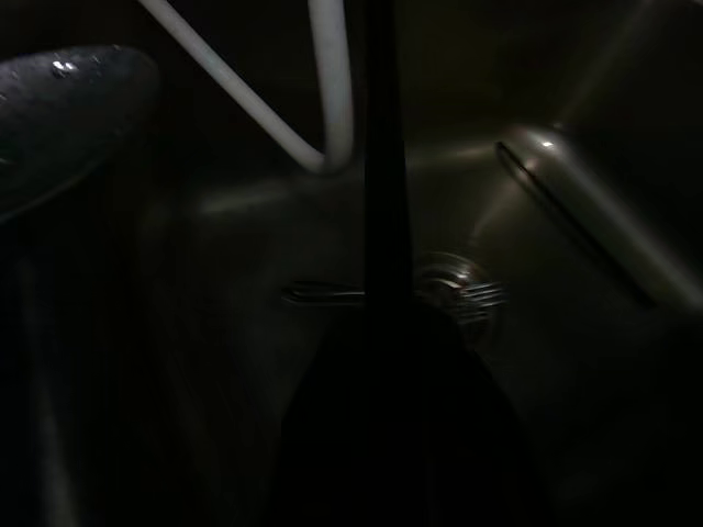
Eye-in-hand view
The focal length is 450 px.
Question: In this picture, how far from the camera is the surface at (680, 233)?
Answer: 16.7 in

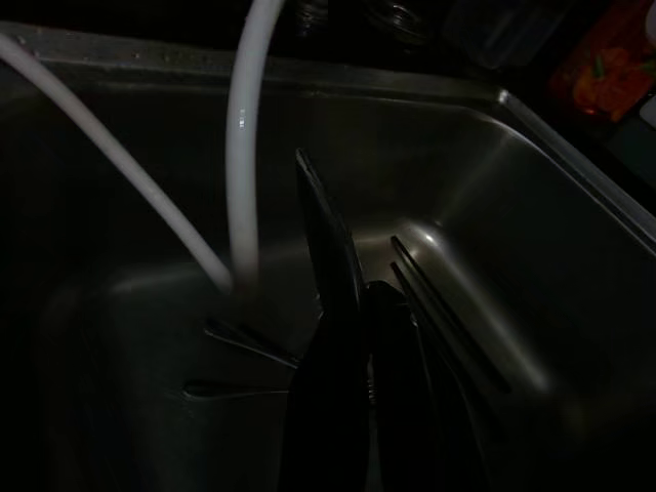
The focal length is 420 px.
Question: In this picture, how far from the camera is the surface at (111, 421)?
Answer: 11.8 in

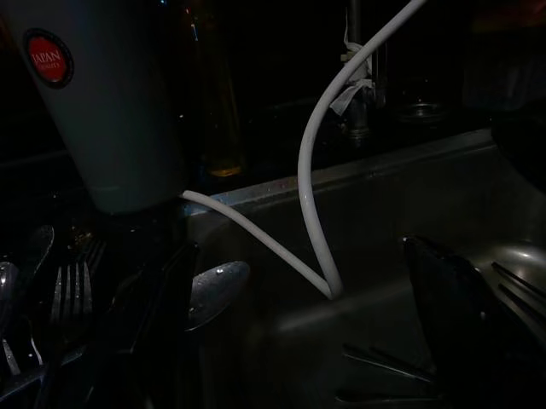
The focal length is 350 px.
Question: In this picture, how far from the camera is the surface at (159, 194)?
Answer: 14.7 in

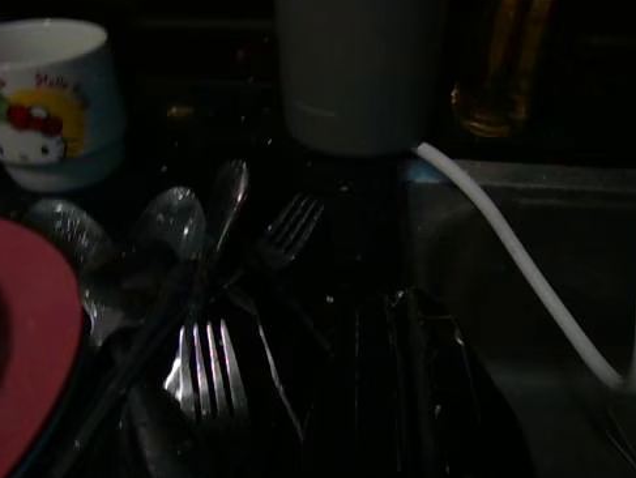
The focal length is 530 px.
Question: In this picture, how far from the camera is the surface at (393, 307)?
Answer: 3.6 in

